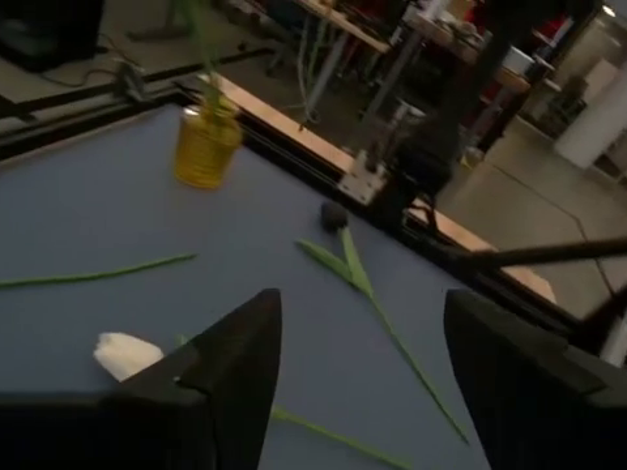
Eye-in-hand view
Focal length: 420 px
how much deeper in the frame is pixel (325,119) than pixel (516,426)
No need to be exact. Answer in a sentence.
That's about 10 feet.
how much deeper in the frame is pixel (35,39) than pixel (243,349)
No need to be exact. Answer in a sentence.
That's about 7 feet.
how much deeper in the frame is pixel (625,127) than pixel (303,260)
No need to be exact. Answer in a sentence.
That's about 13 feet.
how far away is pixel (562,145) from the camera in this shot
No need to be exact. Tell me briefly.
About 16 feet.
Compute the norm of the vector from pixel (625,127) to pixel (303,260). No need to be exact. Tell me briefly.
Looks like 18 feet.
